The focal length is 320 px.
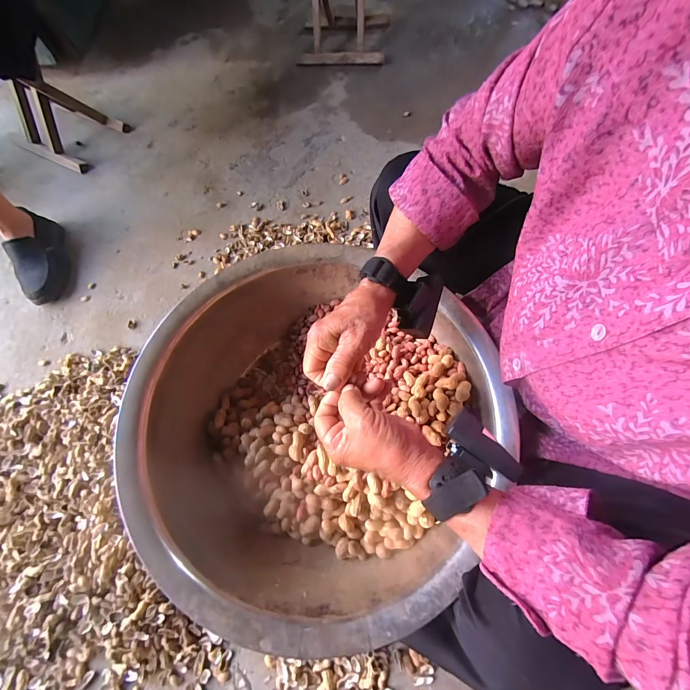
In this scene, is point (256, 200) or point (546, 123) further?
point (256, 200)

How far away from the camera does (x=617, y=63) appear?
0.597 ft

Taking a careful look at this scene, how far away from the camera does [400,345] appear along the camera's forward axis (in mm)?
464

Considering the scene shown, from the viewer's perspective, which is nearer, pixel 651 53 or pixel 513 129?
pixel 651 53

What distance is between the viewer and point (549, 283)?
0.27 meters

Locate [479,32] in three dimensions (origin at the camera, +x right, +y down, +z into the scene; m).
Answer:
(0.352, -0.820, 0.833)

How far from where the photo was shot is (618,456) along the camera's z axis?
0.26 metres

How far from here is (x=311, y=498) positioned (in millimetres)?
394

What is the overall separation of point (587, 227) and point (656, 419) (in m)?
0.14

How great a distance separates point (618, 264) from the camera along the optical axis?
21.8cm

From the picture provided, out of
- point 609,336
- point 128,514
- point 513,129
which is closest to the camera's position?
point 609,336

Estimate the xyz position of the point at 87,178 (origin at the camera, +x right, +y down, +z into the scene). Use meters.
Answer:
(-0.748, -0.482, 0.921)

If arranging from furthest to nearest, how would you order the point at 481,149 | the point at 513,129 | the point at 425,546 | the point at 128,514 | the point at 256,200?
1. the point at 256,200
2. the point at 425,546
3. the point at 128,514
4. the point at 481,149
5. the point at 513,129

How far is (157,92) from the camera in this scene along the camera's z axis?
0.97 meters

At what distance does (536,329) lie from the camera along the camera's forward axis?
28.6cm

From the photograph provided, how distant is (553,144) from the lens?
236 mm

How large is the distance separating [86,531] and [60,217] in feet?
2.63

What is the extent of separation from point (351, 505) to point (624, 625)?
0.823 ft

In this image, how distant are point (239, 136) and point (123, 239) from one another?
0.43 m

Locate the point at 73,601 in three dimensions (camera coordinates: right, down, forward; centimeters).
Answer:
(-45.9, 43.2, 53.6)

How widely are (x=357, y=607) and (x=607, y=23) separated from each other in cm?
48.0

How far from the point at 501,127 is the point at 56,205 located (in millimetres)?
1124
